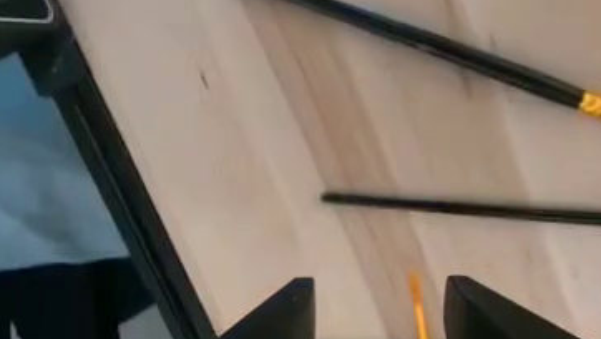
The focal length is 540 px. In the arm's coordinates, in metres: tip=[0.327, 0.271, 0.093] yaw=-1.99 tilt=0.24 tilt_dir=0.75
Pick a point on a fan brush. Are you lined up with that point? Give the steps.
Fan brush: pixel (560, 216)
Going straight down, the gripper lands at: (427, 194)
Gap right in the picture ≈ 0.048 m
Gap up in the picture ≈ -0.006 m
Picture right, in the arm's axes = (cos(yaw), sin(yaw)) = (cos(-1.99), sin(-1.99)) = (-0.407, -0.913)
Picture up, in the arm's axes = (-sin(yaw), cos(yaw)) = (0.913, -0.407)
Move = gap right · picture right + gap up · picture up = 0.048 · (-0.407, -0.913) + (-0.006) · (0.913, -0.407) = (-0.025, -0.041) m
Target = tip + move = (0.327, 0.271) + (-0.025, -0.041) = (0.302, 0.230) m
Length of the move = √((-0.025)² + (-0.041)²) = 0.048 m
Lined up (within 0.02 m)? 0.048 ≥ 0.02, so no
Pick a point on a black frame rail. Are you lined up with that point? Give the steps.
Black frame rail: pixel (128, 200)
Going straight down, the gripper lands at: (427, 194)
Gap right in the picture ≈ -0.121 m
Gap up in the picture ≈ -0.008 m
Picture right, in the arm's axes = (cos(yaw), sin(yaw)) = (cos(-1.99), sin(-1.99)) = (-0.407, -0.913)
Picture up, in the arm's axes = (-sin(yaw), cos(yaw)) = (0.913, -0.407)
Move = gap right · picture right + gap up · picture up = -0.121 · (-0.407, -0.913) + (-0.008) · (0.913, -0.407) = (0.042, 0.114) m
Target = tip + move = (0.327, 0.271) + (0.042, 0.114) = (0.369, 0.385) m
Length of the move = √(0.042² + 0.114²) = 0.121 m
Lined up (within 0.02 m)? 0.121 ≥ 0.02, so no
